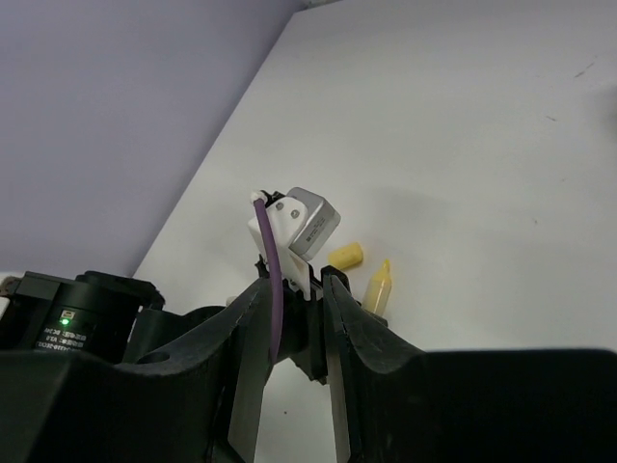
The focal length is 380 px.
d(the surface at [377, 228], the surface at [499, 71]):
21.8 centimetres.
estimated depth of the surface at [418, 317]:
34.9 centimetres.
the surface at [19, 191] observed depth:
67.4 centimetres.
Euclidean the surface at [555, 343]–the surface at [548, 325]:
1.4 centimetres.
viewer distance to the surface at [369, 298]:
38.2 centimetres.
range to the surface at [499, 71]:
41.5 centimetres.
